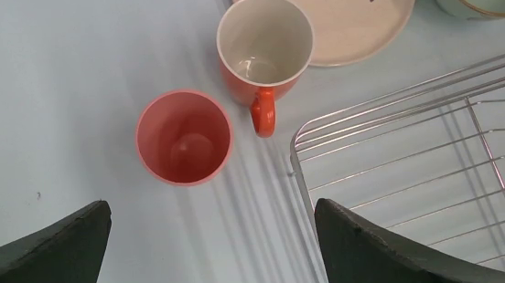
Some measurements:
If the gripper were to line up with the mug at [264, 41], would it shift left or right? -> right
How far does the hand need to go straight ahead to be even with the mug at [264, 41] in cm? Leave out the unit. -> 24.7
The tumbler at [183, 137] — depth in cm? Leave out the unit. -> 38.6
